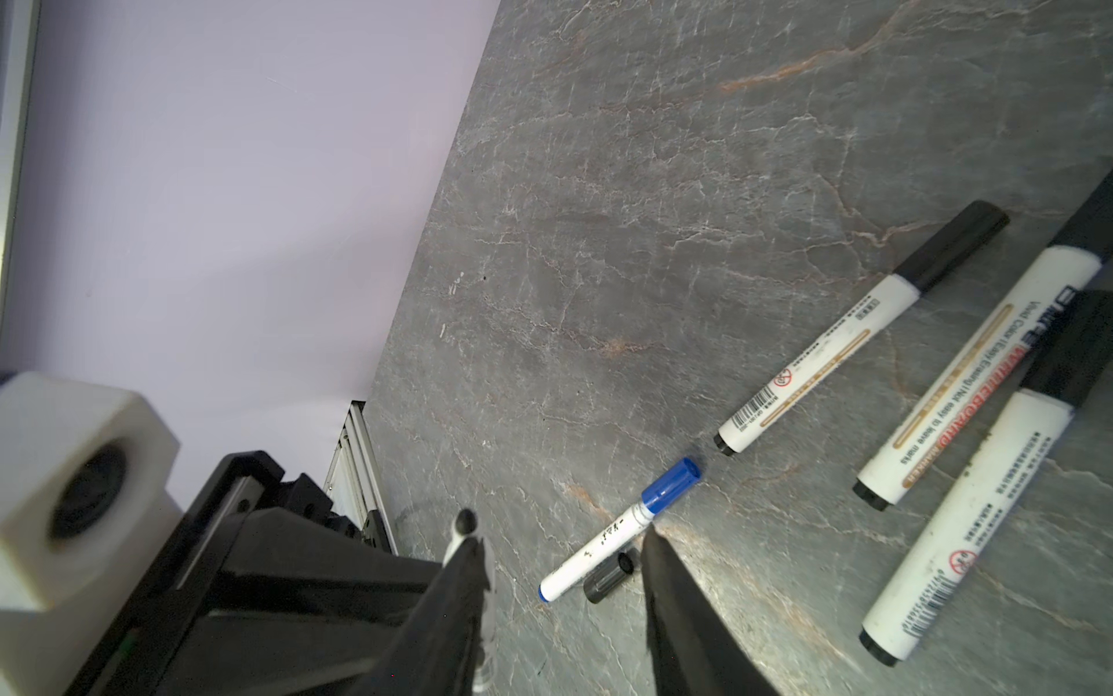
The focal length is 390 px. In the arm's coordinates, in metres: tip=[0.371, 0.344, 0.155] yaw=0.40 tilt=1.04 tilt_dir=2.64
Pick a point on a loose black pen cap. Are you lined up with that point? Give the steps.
Loose black pen cap: at (610, 578)
Going straight down, the gripper lands at: (770, 504)
Error right in the image ≈ -0.093 m
Error up in the image ≈ -0.044 m
Image right, in the arm's axes = (cos(yaw), sin(yaw)) = (cos(0.40), sin(0.40)) = (0.921, 0.389)
Image up, in the arm's axes = (-sin(yaw), cos(yaw)) = (-0.389, 0.921)
Move = error right * image right + error up * image up = -0.093 * (0.921, 0.389) + (-0.044) * (-0.389, 0.921) = (-0.069, -0.077) m
New position = tip + move = (0.371, 0.344) + (-0.069, -0.077) = (0.302, 0.267) m
Length of the move = sqrt((-0.069)^2 + (-0.077)^2) = 0.103 m
Lined up (within 0.02 m)? 0.103 >= 0.02, so no
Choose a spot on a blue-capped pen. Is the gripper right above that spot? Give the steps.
Blue-capped pen: at (621, 529)
Going straight down, the gripper lands at: (770, 504)
Error right in the image ≈ -0.080 m
Error up in the image ≈ -0.017 m
Image right, in the arm's axes = (cos(yaw), sin(yaw)) = (cos(0.40), sin(0.40)) = (0.921, 0.389)
Image up, in the arm's axes = (-sin(yaw), cos(yaw)) = (-0.389, 0.921)
Move = error right * image right + error up * image up = -0.080 * (0.921, 0.389) + (-0.017) * (-0.389, 0.921) = (-0.067, -0.047) m
New position = tip + move = (0.371, 0.344) + (-0.067, -0.047) = (0.304, 0.297) m
Length of the move = sqrt((-0.067)^2 + (-0.047)^2) = 0.082 m
Lined up (within 0.02 m)? 0.082 >= 0.02, so no
